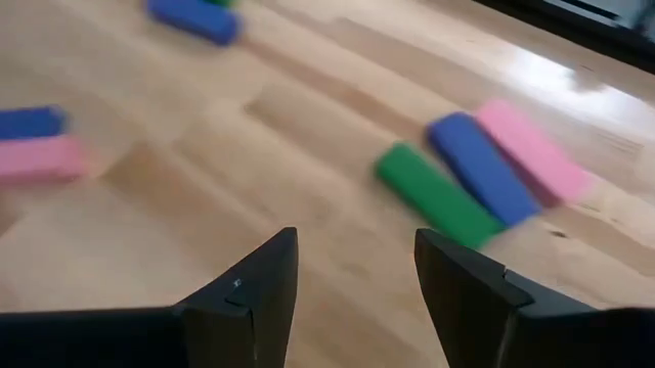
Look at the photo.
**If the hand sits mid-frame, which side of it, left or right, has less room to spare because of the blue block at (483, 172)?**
Right.

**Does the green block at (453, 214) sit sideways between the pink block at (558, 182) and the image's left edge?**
Yes.

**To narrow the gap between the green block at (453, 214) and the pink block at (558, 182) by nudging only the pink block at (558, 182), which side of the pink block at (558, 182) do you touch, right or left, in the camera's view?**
Right.

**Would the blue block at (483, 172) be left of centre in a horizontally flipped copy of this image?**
Yes.

